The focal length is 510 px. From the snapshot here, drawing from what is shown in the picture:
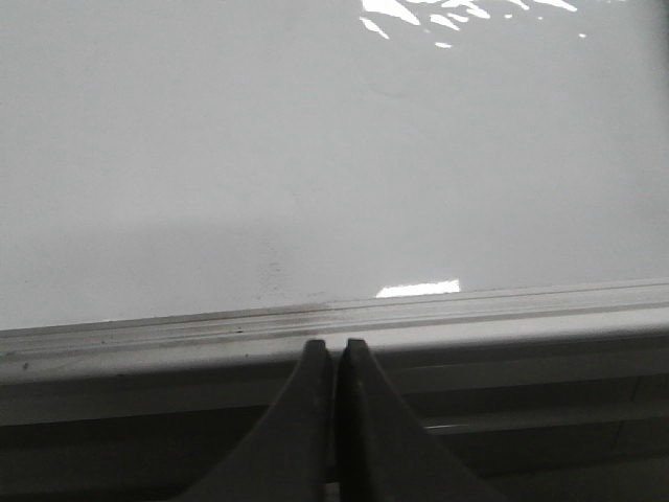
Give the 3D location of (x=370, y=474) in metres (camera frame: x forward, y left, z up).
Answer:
(0.066, -0.005, -0.031)

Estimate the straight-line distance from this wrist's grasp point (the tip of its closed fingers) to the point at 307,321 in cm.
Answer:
6.8

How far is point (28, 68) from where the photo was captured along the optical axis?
0.192 metres

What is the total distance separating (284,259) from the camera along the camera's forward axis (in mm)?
185

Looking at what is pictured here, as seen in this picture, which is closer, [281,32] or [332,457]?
[332,457]

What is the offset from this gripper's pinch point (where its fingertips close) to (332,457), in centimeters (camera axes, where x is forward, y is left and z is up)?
(-0.8, 0.0, -1.4)

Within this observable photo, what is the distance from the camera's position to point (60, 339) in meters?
0.184

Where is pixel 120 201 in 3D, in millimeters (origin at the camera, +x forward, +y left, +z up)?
(187, 77, 10)

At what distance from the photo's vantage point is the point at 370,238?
0.185 metres

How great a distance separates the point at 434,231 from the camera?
0.185 m

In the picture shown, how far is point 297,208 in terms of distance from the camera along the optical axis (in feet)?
0.612

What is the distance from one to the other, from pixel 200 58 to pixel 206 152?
0.116ft

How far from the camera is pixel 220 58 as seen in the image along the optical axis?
0.192 metres

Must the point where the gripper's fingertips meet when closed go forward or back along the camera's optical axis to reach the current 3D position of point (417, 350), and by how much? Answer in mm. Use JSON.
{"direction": "forward", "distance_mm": 64}

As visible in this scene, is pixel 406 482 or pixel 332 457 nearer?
pixel 406 482

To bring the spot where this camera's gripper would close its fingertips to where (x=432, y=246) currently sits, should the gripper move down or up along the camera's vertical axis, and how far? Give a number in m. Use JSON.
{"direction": "up", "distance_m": 0.027}

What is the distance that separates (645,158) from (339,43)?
0.387ft

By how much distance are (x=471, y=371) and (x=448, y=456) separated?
0.372 feet

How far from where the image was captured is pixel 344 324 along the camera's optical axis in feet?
0.601

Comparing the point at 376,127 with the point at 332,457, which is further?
the point at 376,127

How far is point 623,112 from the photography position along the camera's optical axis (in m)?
0.187

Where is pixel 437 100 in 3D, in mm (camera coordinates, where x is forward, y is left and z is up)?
(189, -38, 47)

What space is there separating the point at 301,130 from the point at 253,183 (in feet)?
0.086

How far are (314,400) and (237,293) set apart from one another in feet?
0.342

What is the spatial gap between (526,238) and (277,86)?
0.106 m

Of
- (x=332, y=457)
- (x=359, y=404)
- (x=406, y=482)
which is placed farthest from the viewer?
(x=332, y=457)

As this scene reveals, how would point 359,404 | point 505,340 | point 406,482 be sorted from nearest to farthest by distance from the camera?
point 406,482 < point 359,404 < point 505,340
